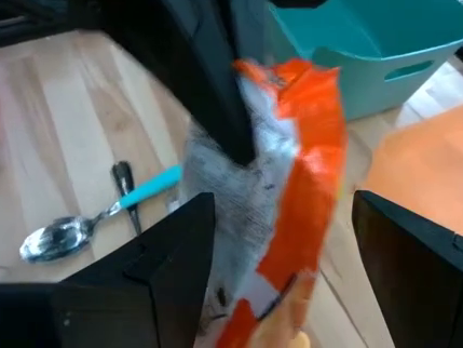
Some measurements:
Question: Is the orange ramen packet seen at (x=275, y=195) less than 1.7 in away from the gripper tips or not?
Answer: Yes

